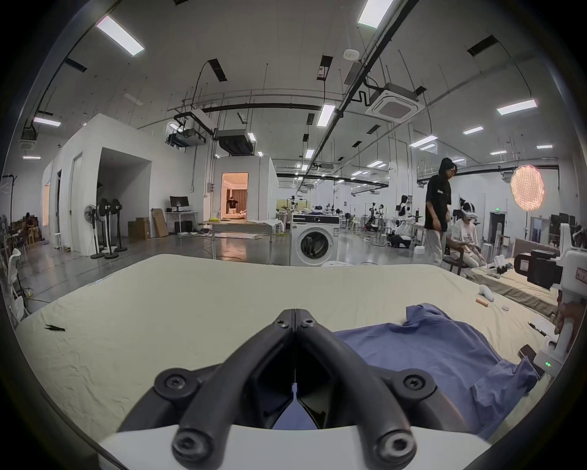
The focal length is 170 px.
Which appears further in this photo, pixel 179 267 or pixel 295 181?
pixel 295 181

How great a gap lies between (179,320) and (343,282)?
2.199ft

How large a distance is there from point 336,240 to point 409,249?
3518 mm

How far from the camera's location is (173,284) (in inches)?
23.64

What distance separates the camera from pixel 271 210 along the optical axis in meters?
7.265

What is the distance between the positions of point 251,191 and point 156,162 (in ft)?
12.253

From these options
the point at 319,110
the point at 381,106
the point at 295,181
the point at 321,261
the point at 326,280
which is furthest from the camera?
the point at 295,181

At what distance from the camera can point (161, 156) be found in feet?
13.211

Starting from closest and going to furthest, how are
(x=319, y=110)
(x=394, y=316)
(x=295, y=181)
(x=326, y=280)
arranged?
(x=394, y=316) < (x=326, y=280) < (x=319, y=110) < (x=295, y=181)

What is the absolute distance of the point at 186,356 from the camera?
276 mm

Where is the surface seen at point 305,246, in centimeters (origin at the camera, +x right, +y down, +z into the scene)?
(14.5, 13.8, 218.0)

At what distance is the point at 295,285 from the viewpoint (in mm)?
716

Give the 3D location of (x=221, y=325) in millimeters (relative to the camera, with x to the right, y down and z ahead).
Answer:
(-201, 249, 415)

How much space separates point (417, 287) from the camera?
2.189ft

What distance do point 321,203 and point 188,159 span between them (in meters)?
6.061

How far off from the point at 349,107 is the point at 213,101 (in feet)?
17.436

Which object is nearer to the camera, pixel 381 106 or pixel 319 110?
pixel 381 106

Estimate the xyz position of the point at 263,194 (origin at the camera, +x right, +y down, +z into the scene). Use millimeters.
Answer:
(-1192, -1629, 6685)

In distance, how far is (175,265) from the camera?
80.6 centimetres

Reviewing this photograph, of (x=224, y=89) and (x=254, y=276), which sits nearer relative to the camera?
(x=254, y=276)

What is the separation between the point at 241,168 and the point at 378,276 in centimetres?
683.5

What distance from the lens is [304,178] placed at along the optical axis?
7.809 m

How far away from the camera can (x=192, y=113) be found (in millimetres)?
3212
